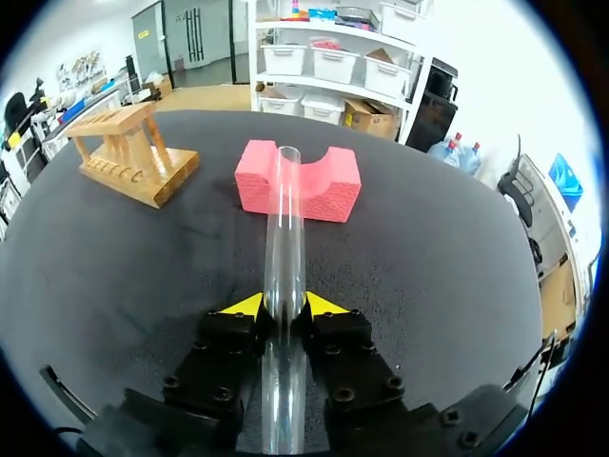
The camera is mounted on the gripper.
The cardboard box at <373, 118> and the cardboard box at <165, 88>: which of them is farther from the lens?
the cardboard box at <165, 88>
